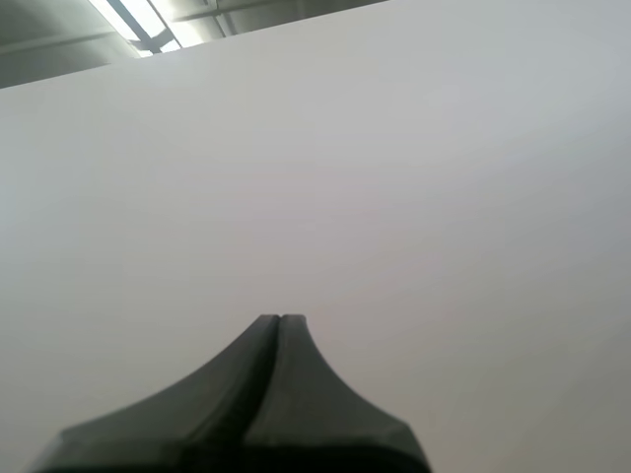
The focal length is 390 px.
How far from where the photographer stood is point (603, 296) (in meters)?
0.45

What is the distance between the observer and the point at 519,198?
1.523 ft

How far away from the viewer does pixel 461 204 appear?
46.8cm

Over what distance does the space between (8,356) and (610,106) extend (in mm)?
852

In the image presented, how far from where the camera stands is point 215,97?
0.53 m

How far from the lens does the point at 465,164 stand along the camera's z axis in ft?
1.55

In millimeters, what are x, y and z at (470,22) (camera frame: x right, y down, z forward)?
(200, -289, 514)

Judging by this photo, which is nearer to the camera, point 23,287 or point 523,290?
point 523,290

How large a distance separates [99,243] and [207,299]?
173 mm

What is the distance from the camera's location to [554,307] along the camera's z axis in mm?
455

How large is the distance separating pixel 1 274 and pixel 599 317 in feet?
2.57

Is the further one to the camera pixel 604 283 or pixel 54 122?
pixel 54 122

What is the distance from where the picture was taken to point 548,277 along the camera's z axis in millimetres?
456

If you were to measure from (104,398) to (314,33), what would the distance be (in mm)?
568

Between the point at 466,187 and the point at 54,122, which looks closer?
the point at 466,187

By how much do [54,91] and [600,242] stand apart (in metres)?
0.76

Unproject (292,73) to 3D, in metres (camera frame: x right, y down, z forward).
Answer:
(-0.042, -0.223, 0.526)

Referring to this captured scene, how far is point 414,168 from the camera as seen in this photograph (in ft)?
1.57

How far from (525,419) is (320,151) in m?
0.41

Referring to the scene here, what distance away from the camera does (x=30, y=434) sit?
0.50 metres

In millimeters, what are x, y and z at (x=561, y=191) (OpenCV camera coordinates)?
(291, -54, 463)
